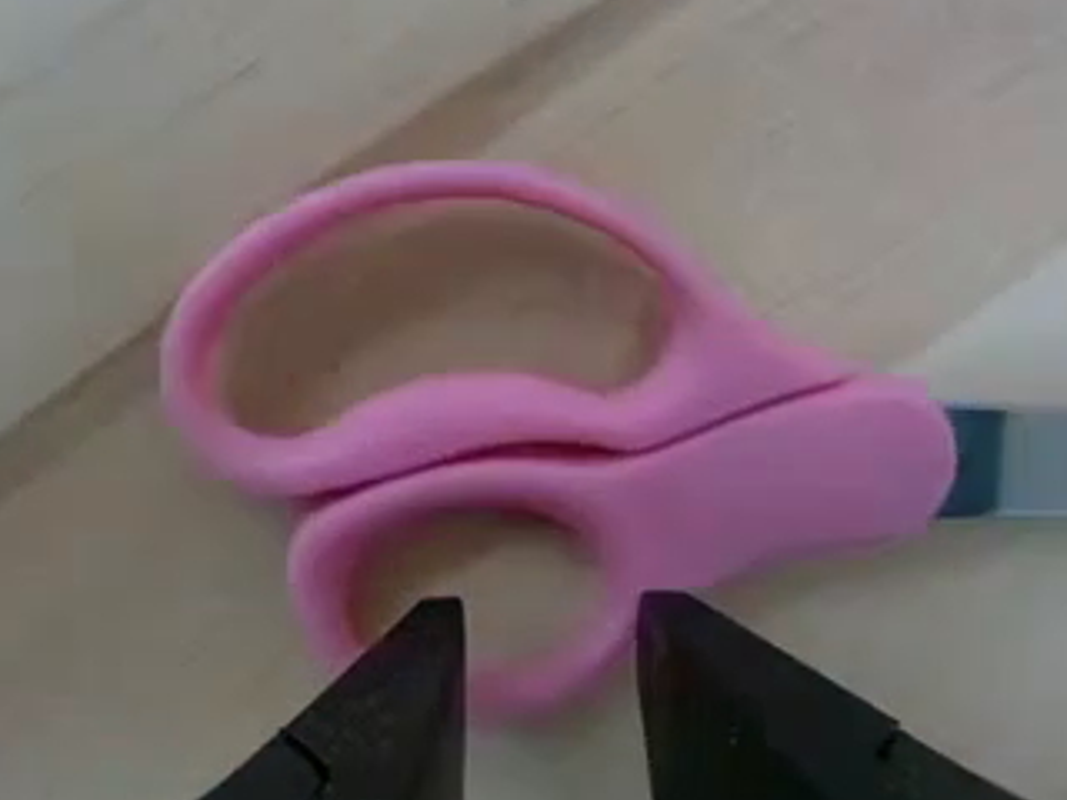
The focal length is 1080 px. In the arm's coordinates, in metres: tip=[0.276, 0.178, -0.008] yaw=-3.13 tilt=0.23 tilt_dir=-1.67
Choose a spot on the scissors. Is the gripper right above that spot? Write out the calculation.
Scissors: pixel (615, 458)
Spot straight below the gripper: (551, 628)
Gap right in the image ≈ 0.006 m
Gap up in the image ≈ 0.018 m
Image right, in the arm's axes = (cos(yaw), sin(yaw)) = (cos(-3.13), sin(-3.13)) = (-1.000, -0.012)
Image up, in the arm's axes = (-sin(yaw), cos(yaw)) = (0.012, -1.000)
Move = gap right × image right + gap up × image up = 0.006 × (-1.000, -0.012) + 0.018 × (0.012, -1.000) = (-0.006, -0.018) m
New position = tip + move = (0.276, 0.178) + (-0.006, -0.018) = (0.270, 0.160) m
Length of the move = √((-0.006)² + (-0.018)²) = 0.019 m
Lined up (within 0.02 m)? 0.019 < 0.02, so yes
